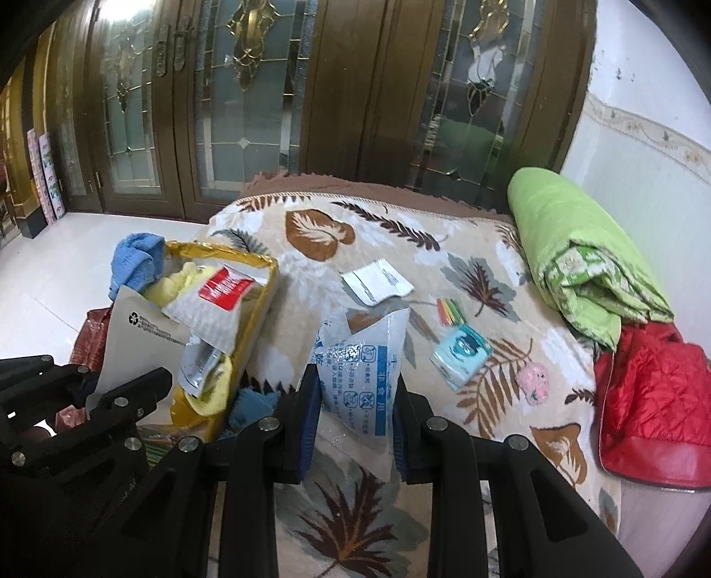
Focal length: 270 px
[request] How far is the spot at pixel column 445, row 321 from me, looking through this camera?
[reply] 350 mm
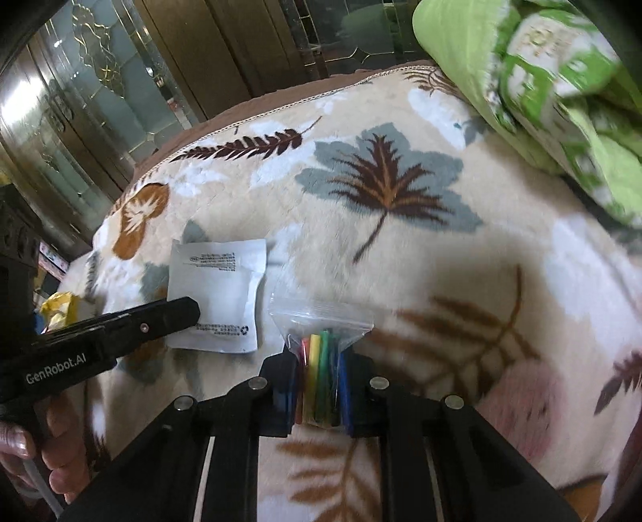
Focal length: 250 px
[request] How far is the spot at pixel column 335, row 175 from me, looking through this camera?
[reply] 193 mm
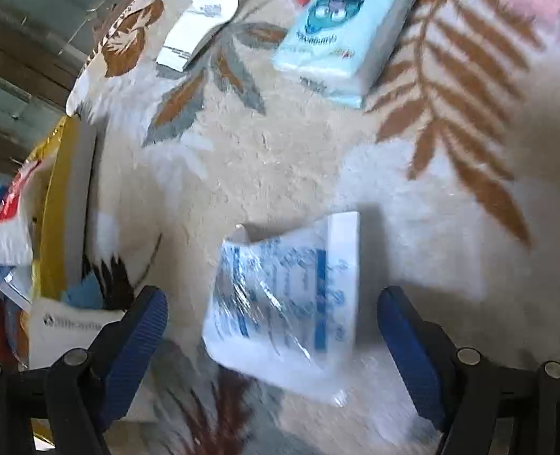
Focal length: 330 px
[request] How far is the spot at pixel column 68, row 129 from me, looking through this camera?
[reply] 241 mm
